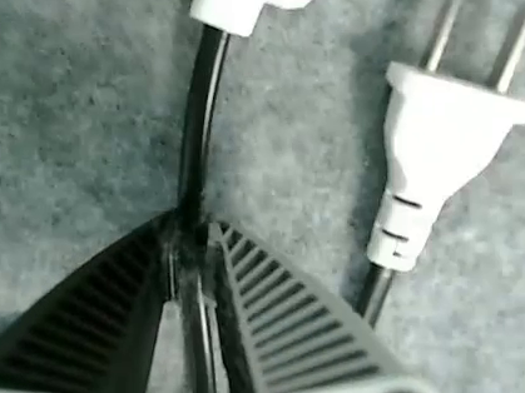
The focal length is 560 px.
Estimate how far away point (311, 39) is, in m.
0.120
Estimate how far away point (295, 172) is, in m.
0.129
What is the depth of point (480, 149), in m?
0.113
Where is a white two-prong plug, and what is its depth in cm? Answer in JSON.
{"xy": [446, 124], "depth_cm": 11.3}
